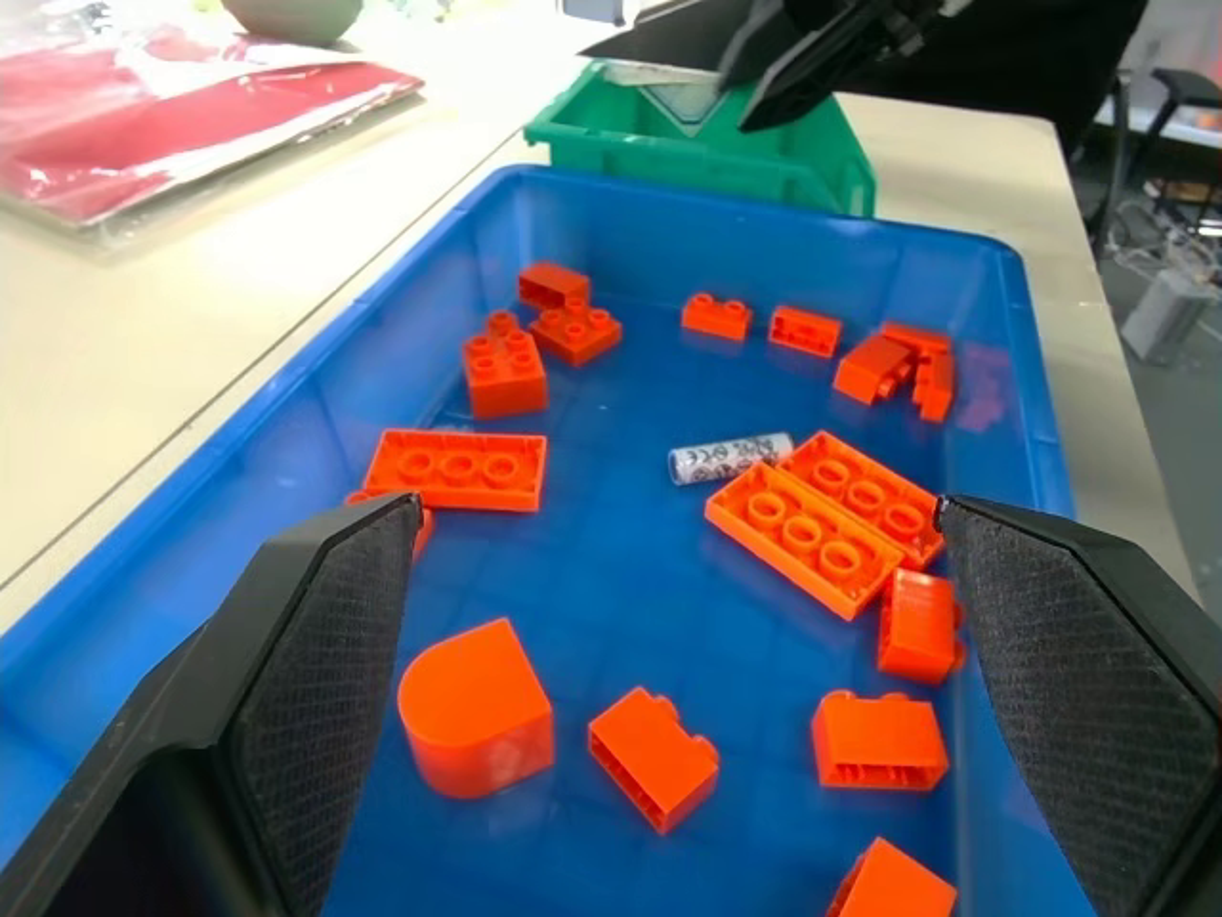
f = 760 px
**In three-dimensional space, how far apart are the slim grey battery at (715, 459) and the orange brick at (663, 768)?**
~0.112 metres

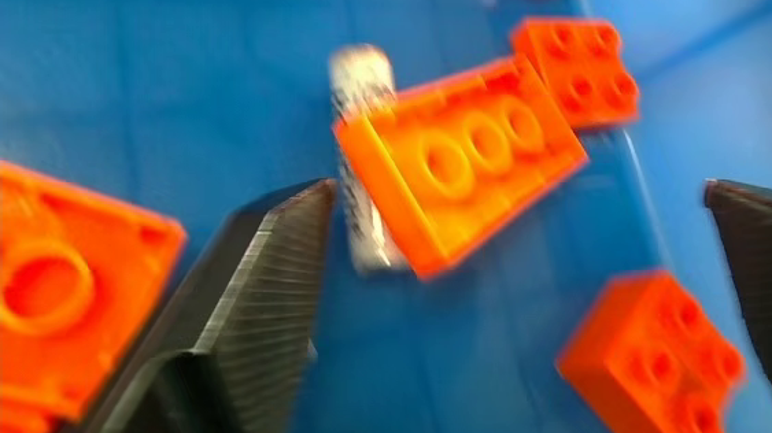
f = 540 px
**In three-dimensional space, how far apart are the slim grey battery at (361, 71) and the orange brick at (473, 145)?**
~0.029 metres

